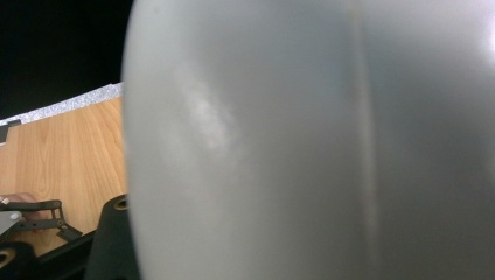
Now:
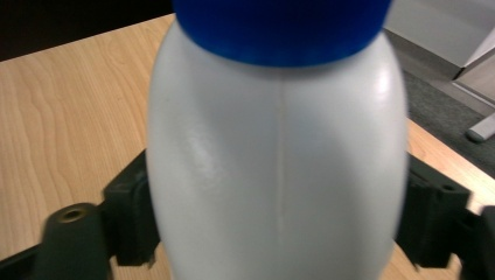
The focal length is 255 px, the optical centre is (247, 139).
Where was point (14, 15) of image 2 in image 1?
[66, 47]
